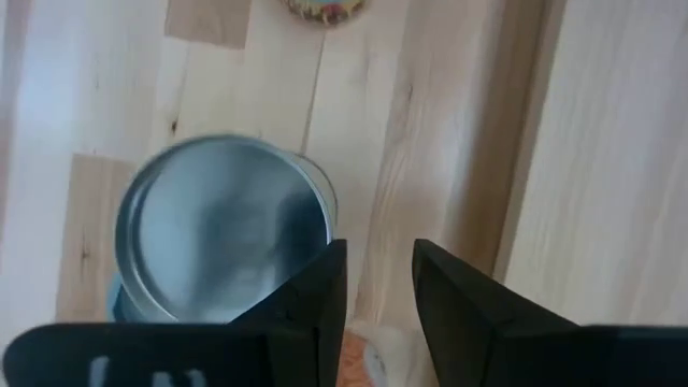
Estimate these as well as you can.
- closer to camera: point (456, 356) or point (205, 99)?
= point (456, 356)
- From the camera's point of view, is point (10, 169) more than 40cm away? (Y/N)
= N
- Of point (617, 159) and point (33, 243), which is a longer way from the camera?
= point (33, 243)
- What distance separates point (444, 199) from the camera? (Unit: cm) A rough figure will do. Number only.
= 20
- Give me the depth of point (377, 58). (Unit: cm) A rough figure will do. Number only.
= 20
